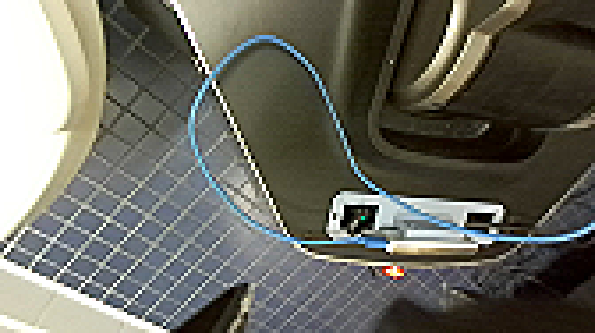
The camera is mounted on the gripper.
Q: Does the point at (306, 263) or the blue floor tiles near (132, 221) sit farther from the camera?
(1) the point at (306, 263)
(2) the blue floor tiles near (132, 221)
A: 1
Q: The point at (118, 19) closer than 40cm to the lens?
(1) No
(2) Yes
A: 1
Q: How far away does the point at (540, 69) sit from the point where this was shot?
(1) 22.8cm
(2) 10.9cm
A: 1
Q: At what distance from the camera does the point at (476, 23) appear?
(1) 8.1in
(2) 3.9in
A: 1
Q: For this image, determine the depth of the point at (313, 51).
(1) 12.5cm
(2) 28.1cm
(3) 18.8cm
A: 2
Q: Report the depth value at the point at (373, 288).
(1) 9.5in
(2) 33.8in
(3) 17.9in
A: 2
